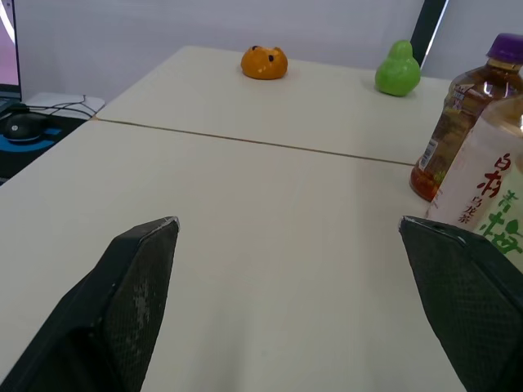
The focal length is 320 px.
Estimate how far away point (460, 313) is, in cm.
7.2
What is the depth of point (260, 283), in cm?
22.3
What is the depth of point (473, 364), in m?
0.07
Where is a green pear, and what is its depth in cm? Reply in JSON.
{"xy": [398, 73], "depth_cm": 53.7}
